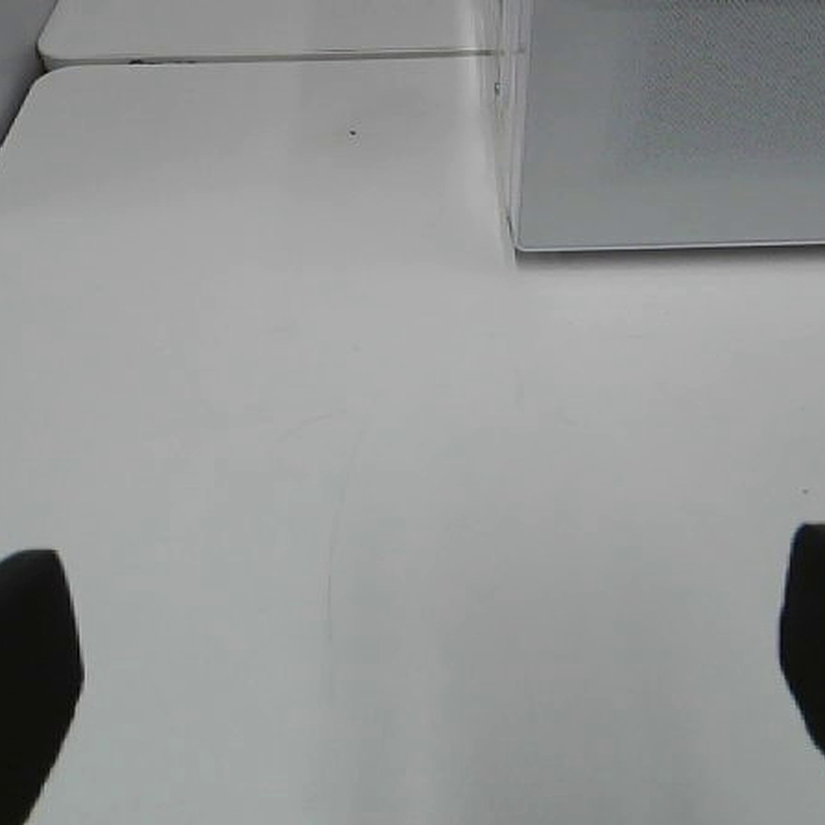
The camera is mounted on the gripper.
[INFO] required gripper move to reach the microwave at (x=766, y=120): Right by 17.4 cm / up by 4.1 cm / forward by 37.8 cm
